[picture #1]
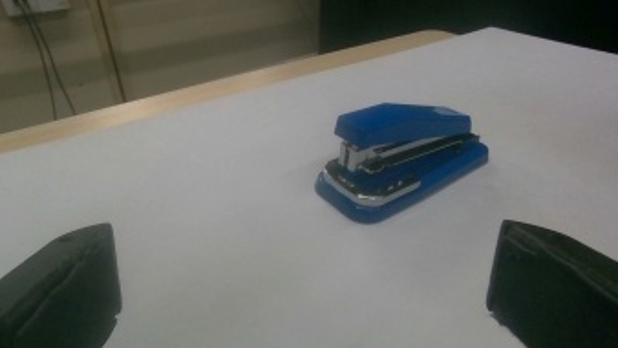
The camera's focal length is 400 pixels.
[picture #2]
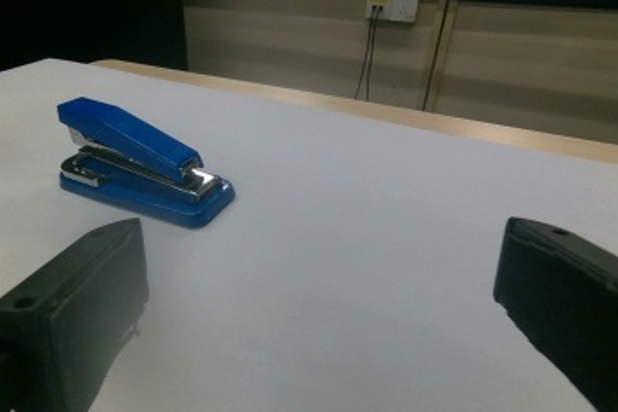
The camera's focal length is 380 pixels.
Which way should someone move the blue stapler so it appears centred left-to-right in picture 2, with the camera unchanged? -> right
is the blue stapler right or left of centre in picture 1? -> right
